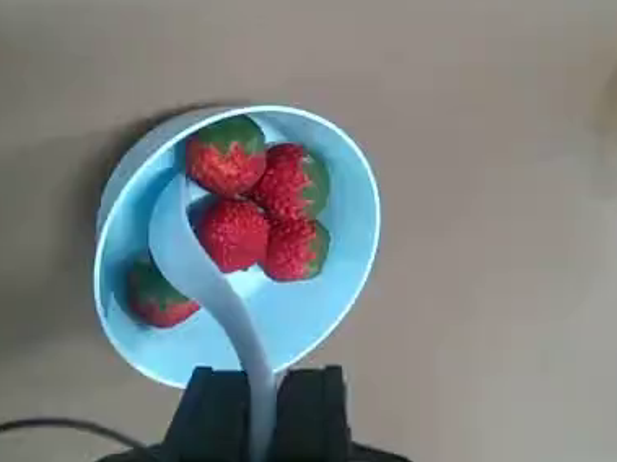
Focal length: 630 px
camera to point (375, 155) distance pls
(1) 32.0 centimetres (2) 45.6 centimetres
1
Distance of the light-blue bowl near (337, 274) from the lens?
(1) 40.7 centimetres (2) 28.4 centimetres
2
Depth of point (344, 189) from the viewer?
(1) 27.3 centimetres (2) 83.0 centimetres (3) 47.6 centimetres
1
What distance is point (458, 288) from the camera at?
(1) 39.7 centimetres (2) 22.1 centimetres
1
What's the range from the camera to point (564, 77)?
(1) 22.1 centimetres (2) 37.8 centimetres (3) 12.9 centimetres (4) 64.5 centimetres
2
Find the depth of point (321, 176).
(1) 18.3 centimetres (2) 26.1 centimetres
2
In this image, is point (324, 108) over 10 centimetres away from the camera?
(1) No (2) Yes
2
